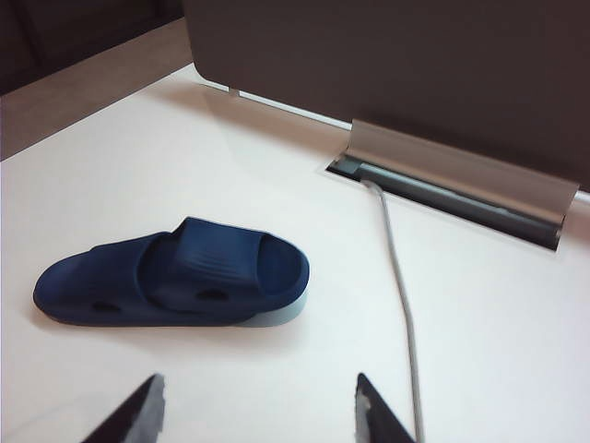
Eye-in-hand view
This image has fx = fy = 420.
Quick check: width of the slippers in inches? Tell me briefly. For the slippers, the width is 4.5 in.
how long is the thing, the slippers
In inches, please. Tell me briefly. In the real world, the longest dimension of the slippers is about 13.2 in.
What distance separates the slippers from the camera in inches? Tell me briefly. Looking through the camera, the slippers is about 17.6 in away.
